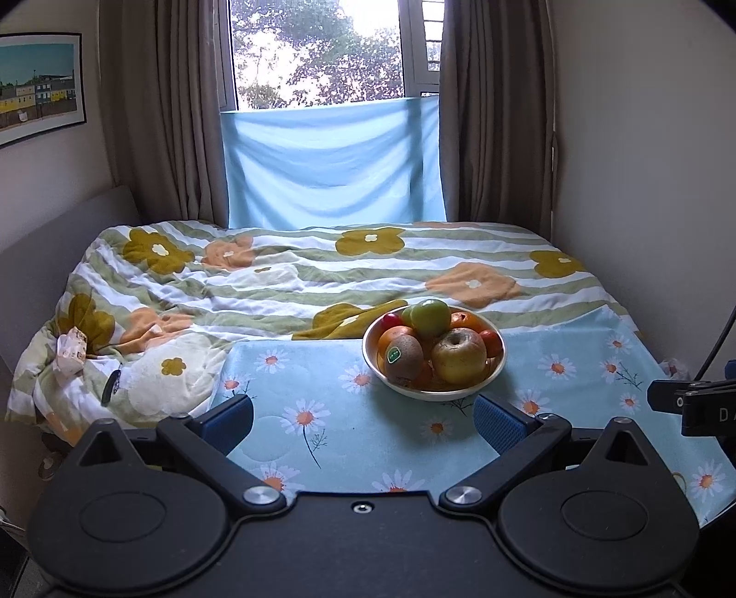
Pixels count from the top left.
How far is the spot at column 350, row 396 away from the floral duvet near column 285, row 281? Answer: Approx. 756 mm.
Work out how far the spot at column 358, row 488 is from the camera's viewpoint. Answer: Approx. 330 mm.
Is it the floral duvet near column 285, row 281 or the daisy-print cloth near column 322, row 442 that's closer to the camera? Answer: The daisy-print cloth.
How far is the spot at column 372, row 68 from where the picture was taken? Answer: Approx. 1366 mm.
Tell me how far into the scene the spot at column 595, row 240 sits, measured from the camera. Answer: Approx. 1142 mm.
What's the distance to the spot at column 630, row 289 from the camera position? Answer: Approx. 951 mm.
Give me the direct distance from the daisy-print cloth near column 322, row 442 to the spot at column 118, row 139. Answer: Approx. 1844 mm.
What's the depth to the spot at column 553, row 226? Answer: Approx. 1476 mm.
